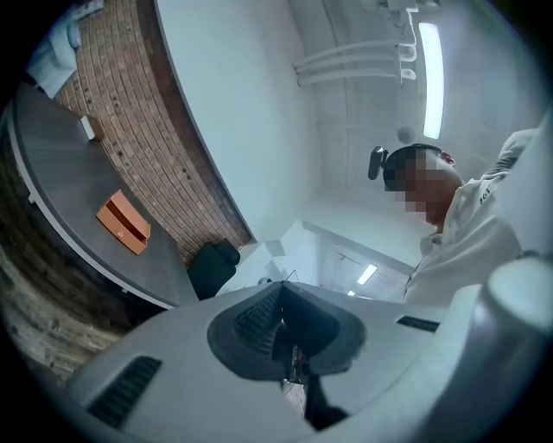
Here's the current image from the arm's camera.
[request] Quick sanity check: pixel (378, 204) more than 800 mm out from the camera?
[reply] Yes
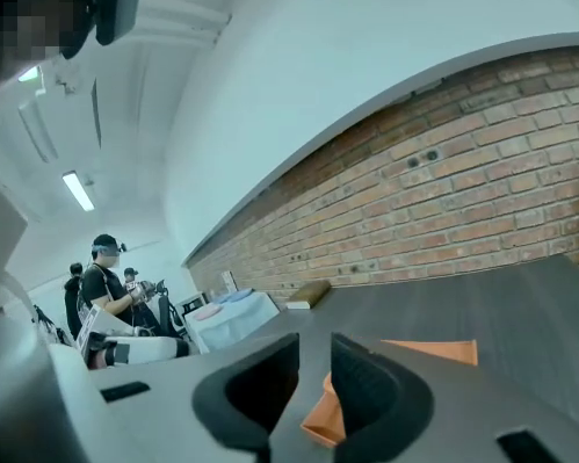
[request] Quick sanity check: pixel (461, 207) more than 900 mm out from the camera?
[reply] No
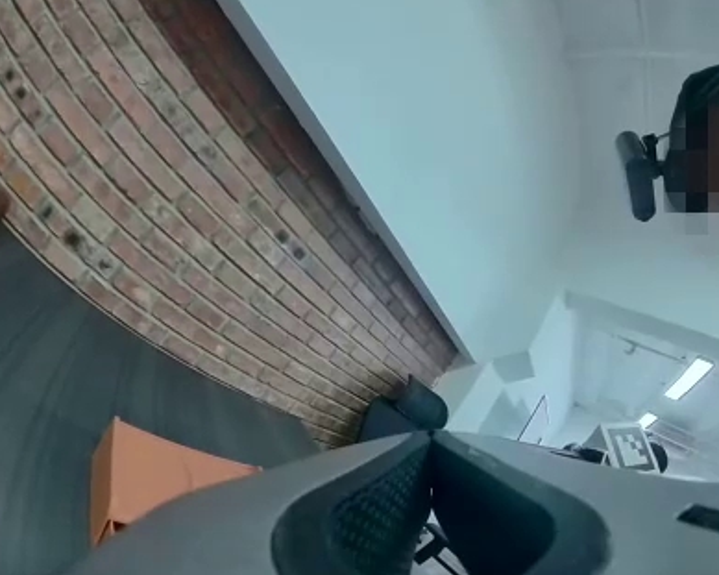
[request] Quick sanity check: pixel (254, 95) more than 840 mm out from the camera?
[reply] No
